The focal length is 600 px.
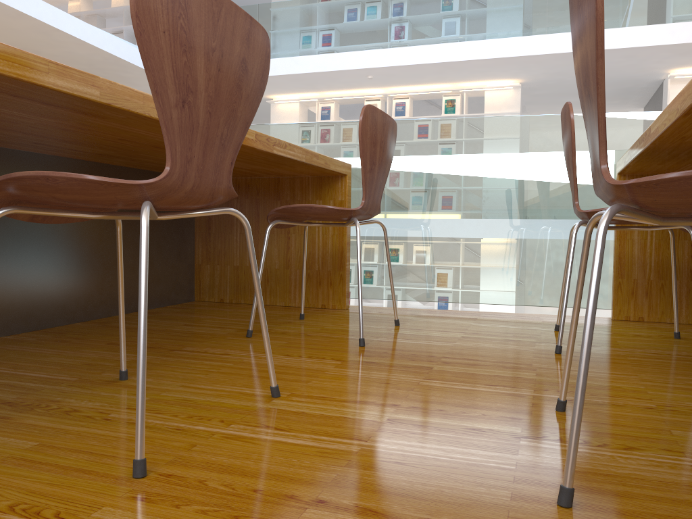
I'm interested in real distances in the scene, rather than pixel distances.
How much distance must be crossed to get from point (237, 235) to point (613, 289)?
156 centimetres

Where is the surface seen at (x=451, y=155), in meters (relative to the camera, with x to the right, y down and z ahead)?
(0.43, -0.43, 2.48)

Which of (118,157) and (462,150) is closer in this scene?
(118,157)

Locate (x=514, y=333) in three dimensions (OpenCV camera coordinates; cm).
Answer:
(55, 24, 196)

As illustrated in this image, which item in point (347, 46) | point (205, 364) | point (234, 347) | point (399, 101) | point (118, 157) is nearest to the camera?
point (205, 364)

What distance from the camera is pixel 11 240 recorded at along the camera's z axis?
5.87ft

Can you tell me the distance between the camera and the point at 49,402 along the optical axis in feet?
3.66

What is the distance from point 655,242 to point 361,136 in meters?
1.27

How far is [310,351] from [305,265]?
0.58 meters

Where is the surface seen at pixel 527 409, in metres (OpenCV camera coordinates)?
(0.34, 0.28, 1.11)

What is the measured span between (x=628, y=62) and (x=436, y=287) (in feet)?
19.2

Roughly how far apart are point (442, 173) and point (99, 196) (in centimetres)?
182

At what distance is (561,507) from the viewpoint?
0.72 m

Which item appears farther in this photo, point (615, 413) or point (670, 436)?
point (615, 413)

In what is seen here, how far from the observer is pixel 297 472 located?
0.81 meters

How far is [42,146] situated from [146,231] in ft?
3.67

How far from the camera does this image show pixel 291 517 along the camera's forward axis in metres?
0.68

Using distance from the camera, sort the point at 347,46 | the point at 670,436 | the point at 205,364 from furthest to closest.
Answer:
the point at 347,46, the point at 205,364, the point at 670,436

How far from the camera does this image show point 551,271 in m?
2.40

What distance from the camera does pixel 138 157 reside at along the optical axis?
1946 mm

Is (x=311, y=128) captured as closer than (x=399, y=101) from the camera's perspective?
Yes

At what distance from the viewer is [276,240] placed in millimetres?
2575

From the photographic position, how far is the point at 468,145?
2461 mm
